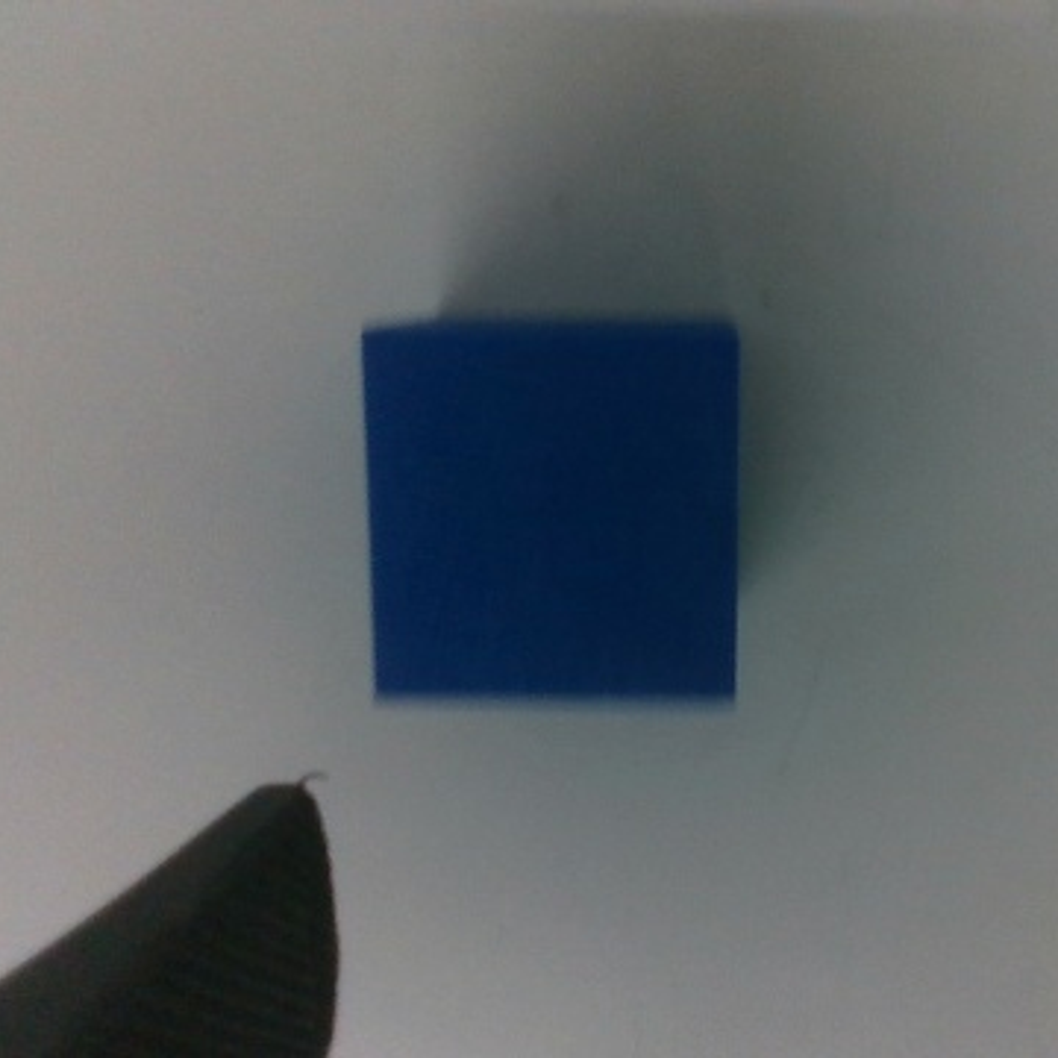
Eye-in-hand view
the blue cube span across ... 0.049 meters
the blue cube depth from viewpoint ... 0.175 meters
